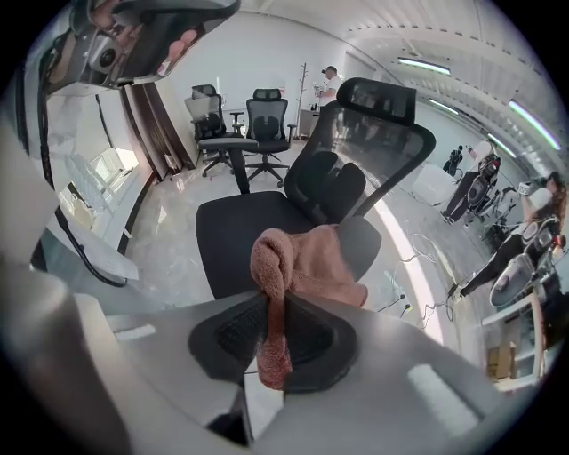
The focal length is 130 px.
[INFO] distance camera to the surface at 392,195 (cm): 174.2
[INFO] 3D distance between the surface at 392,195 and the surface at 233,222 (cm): 233.2
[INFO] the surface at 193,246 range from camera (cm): 97.6
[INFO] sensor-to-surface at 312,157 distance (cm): 60.1
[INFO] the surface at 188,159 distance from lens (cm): 167.3
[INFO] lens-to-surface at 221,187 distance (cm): 149.8
